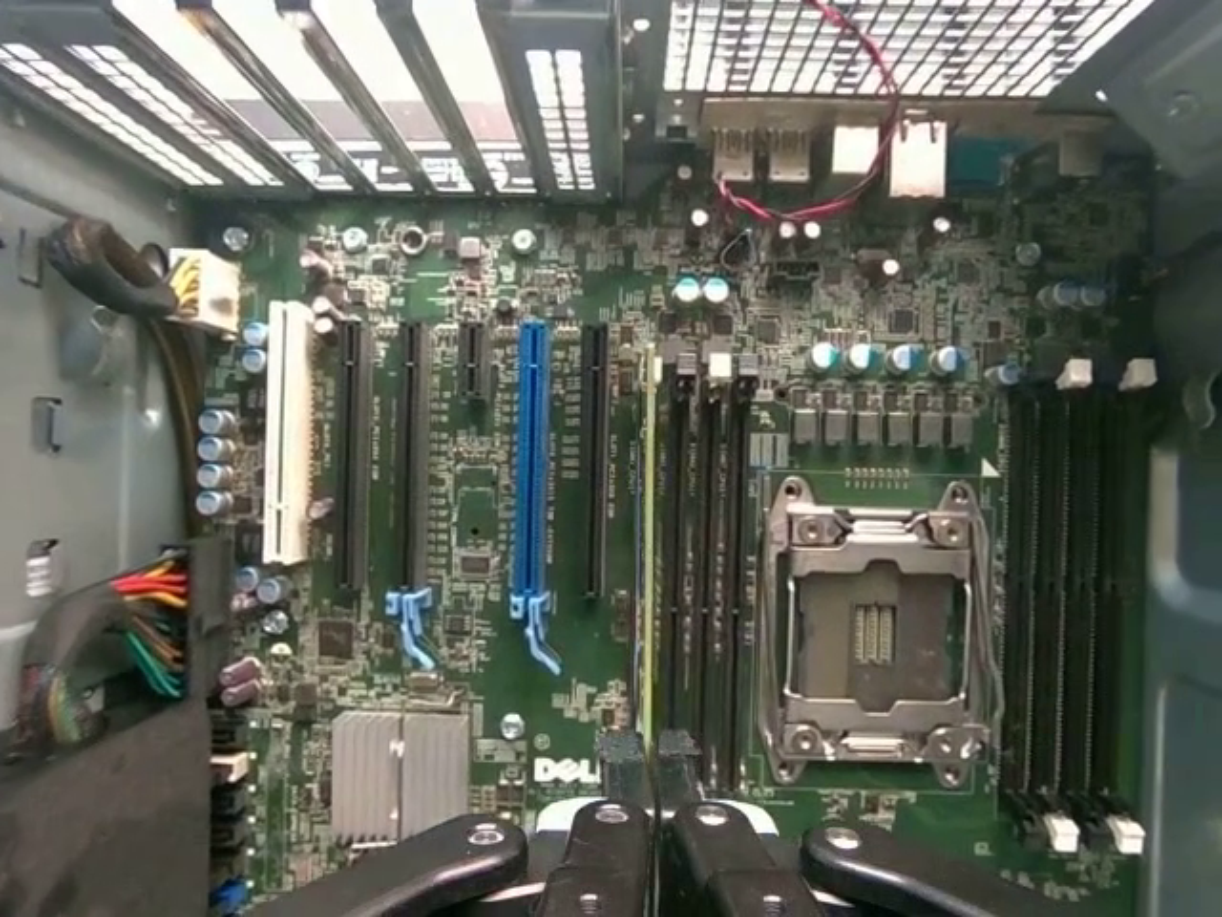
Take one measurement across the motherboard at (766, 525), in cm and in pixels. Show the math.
Real size ≈ 31.5 cm
Opposite edges: (205, 513), (1140, 534)
Size in pixels = sqrt((1140 - 205)^2 + (534 - 513)^2) = 935 px
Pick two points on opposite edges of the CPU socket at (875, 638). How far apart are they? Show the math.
Real size ≈ 8.4 cm
Opposite edges: (873, 761), (879, 509)
Size in pixels = sqrt((879 - 873)^2 + (761 - 509)^2) = 252 px
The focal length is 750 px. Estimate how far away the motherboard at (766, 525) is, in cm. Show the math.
Distance from the camera = focal length * real size / size in pixels = 750 * 31.5 / 935 = 25.3 cm
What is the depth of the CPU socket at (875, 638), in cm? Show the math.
Distance from the camera = focal length * real size / size in pixels = 750 * 8.4 / 252 = 25.0 cm
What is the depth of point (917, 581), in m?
0.250
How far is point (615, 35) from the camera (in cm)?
15.5
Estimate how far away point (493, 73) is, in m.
0.175
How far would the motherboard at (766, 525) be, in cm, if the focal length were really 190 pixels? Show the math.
Distance from the camera = focal length * real size / size in pixels = 190 * 31.5 / 935 = 6.4 cm
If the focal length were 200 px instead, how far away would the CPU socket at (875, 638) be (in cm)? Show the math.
Distance from the camera = focal length * real size / size in pixels = 200 * 8.4 / 252 = 6.7 cm
